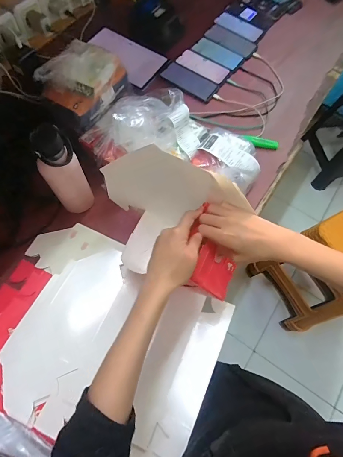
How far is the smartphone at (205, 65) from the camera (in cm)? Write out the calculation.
Opposite edges: (180, 55), (226, 79)
Real size across the view ~ 15.3 cm
Size in the image = sqrt((226 - 180)**2 + (79 - 55)**2) = 52 px
Focal length ~ 270 px
Depth = focal length * real size / size in the image = 270 * 15.3 / 52 = 79.4 cm
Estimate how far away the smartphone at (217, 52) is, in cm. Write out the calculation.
Opposite edges: (196, 43), (239, 66)
Real size across the view ~ 15.2 cm
Size in the image = sqrt((239 - 196)**2 + (66 - 43)**2) = 49 px
Depth = focal length * real size / size in the image = 270 * 15.2 / 49 = 83.8 cm
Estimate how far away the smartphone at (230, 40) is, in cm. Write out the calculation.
Opposite edges: (208, 29), (253, 53)
Real size across the view ~ 16.0 cm
Size in the image = sqrt((253 - 208)**2 + (53 - 29)**2) = 51 px
Depth = focal length * real size / size in the image = 270 * 16.0 / 51 = 84.7 cm
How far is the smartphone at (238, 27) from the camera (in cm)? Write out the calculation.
Opposite edges: (218, 17), (260, 37)
Real size across the view ~ 15.4 cm
Size in the image = sqrt((260 - 218)**2 + (37 - 17)**2) = 47 px
Depth = focal length * real size / size in the image = 270 * 15.4 / 47 = 88.5 cm
